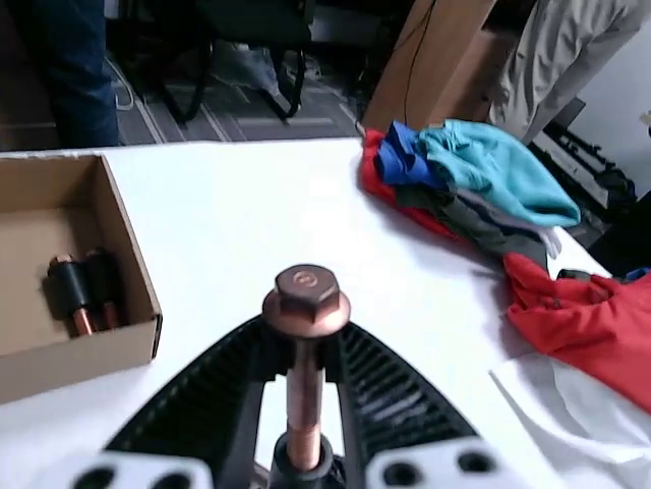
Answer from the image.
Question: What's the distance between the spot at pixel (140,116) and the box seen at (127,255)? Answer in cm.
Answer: Roughly 147.9 cm.

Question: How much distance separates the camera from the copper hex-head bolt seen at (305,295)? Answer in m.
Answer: Roughly 0.110 m.

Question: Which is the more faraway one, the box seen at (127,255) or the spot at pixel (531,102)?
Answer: The spot at pixel (531,102).

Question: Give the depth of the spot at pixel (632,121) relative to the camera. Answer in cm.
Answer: Roughly 220.3 cm.

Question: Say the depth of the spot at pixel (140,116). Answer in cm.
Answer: Roughly 161.2 cm.

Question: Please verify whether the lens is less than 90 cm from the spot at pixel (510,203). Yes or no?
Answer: Yes.

